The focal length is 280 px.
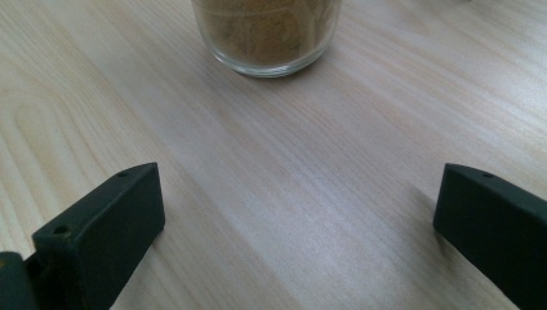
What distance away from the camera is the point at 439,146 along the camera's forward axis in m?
0.094

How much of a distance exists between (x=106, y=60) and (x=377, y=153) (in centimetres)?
11.0

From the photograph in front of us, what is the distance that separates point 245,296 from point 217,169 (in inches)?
1.49

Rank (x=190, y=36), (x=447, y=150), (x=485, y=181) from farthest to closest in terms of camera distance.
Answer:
(x=190, y=36)
(x=447, y=150)
(x=485, y=181)

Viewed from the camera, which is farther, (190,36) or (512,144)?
(190,36)

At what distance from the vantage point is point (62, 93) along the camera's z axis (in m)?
0.104

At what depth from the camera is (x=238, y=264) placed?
77 millimetres

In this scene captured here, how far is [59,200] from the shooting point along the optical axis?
0.280 feet

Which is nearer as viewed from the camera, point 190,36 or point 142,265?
point 142,265

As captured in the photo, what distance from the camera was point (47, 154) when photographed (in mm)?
93

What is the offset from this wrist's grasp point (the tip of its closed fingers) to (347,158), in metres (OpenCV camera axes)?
(0.016, -0.005, -0.020)

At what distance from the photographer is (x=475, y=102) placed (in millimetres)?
102

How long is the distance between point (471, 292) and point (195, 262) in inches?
2.93

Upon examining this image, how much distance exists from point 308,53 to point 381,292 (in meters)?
0.076

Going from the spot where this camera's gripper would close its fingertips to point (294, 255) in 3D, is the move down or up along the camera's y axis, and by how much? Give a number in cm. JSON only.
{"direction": "down", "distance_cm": 2.1}

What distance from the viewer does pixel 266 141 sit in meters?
0.095

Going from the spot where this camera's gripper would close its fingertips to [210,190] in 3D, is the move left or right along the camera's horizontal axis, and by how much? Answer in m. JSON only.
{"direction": "left", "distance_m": 0.028}

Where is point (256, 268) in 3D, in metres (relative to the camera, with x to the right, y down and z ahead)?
(-0.005, 0.031, 0.076)

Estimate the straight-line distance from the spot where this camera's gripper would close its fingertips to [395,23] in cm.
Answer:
7.7

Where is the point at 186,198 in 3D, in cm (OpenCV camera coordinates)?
(-2.6, 1.3, 8.6)

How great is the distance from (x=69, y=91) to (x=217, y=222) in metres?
0.078

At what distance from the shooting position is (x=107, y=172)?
0.090 metres

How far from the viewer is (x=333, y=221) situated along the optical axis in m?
0.082

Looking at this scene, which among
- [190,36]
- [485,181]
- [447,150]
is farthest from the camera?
[190,36]

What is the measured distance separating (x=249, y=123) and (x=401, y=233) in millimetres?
59

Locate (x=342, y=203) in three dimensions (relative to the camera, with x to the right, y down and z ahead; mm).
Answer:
(21, 15, 85)

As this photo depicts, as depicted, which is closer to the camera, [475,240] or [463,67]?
[475,240]
